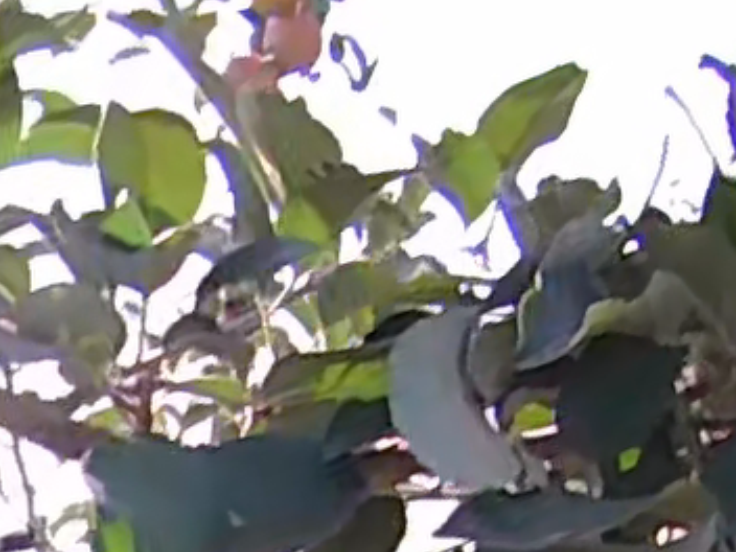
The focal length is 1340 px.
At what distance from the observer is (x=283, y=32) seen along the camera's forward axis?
1.388 metres

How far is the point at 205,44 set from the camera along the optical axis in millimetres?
1466

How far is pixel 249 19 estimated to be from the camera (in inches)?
55.98

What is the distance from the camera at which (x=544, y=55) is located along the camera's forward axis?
4.864ft

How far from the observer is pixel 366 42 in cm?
144.1

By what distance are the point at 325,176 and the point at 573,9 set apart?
1125 mm

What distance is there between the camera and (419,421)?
32.9cm

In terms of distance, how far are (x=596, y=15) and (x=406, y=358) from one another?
120.8 cm

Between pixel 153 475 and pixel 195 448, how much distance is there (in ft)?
0.051

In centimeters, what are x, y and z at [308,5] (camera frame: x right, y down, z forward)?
(-6.2, -28.4, 140.3)

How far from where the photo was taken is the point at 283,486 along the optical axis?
0.350 metres

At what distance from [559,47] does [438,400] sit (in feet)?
3.903

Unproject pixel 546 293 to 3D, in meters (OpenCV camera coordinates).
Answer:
(0.047, 0.005, 0.347)

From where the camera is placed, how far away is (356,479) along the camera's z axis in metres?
0.358

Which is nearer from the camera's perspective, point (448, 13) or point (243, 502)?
point (243, 502)

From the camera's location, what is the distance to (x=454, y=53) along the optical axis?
58.04 inches

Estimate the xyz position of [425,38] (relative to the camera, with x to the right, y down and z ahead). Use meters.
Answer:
(0.063, -0.259, 1.457)

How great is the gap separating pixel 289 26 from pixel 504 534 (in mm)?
1136

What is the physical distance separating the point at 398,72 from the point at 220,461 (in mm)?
1137

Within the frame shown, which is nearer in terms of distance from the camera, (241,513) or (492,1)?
(241,513)

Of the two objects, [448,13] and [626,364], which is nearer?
[626,364]
